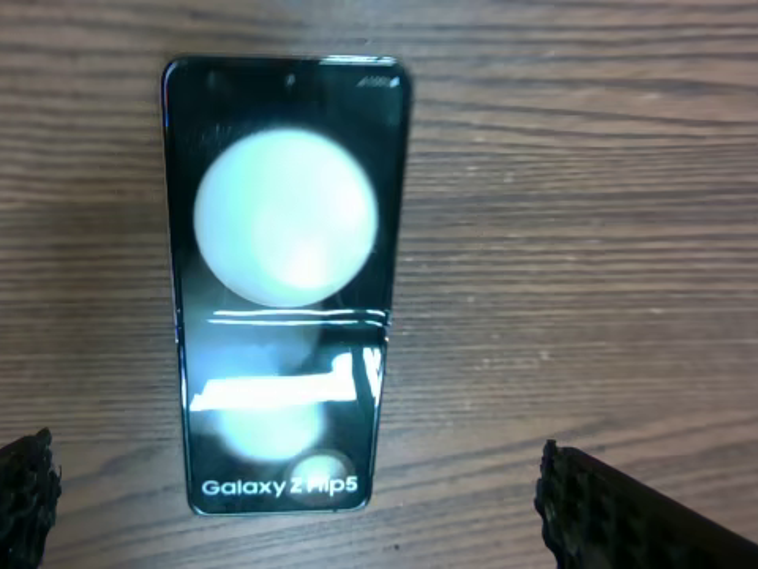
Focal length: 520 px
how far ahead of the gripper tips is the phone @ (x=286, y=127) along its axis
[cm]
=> 7.9 centimetres
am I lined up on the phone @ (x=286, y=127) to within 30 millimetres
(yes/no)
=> no
